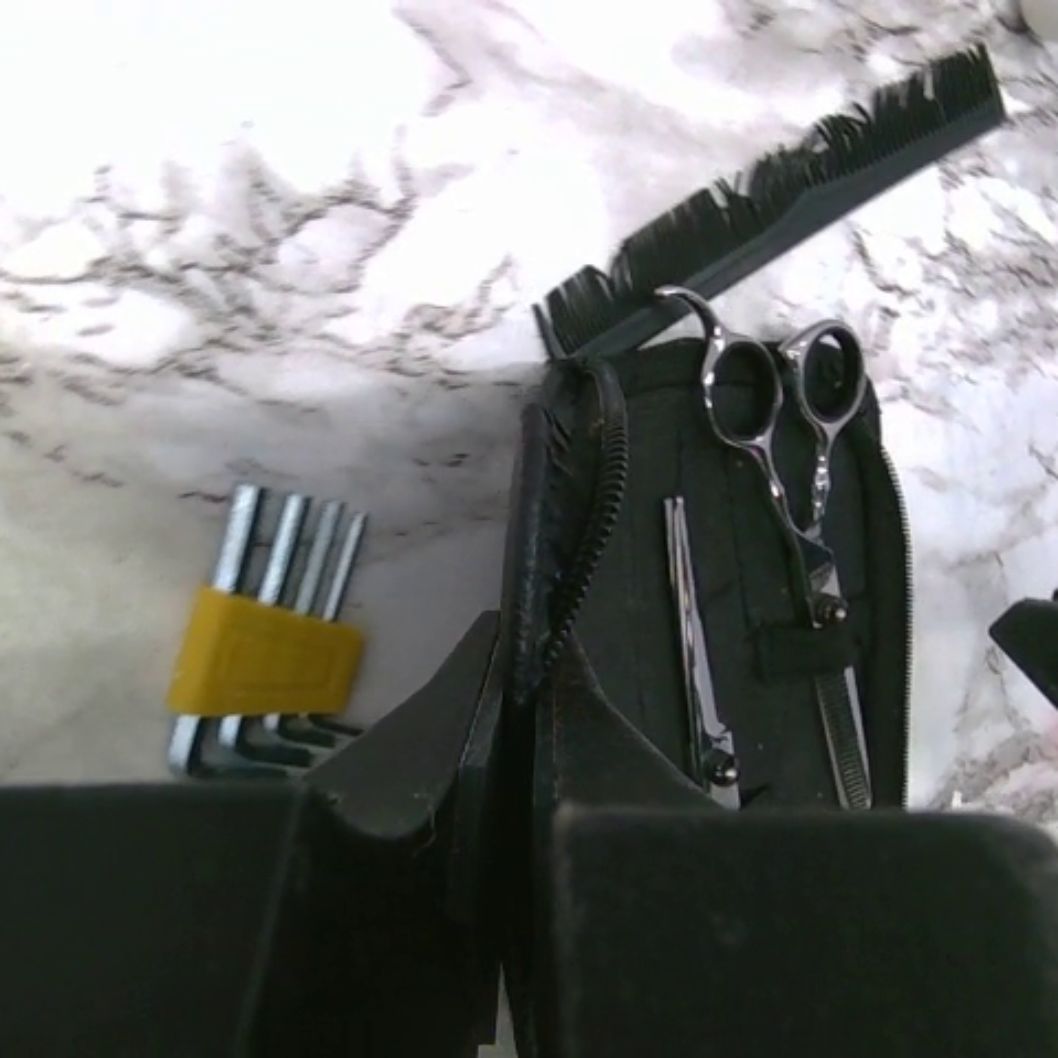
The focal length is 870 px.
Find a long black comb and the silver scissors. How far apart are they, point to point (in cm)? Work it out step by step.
Long black comb: pixel (713, 241), depth ≈ 20.7 cm
Silver scissors: pixel (829, 347), depth ≈ 22.2 cm
Offset across the image ≈ 4.0 cm
Depth offset = 22.2 - 20.7 = 1.5 cm
Total distance = sqrt(offset across the image^2 + depth offset^2) = sqrt(4.0^2 + 1.5^2) = 4.3 cm
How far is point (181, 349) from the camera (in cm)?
15.1
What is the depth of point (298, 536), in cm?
16.2
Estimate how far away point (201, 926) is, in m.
0.031
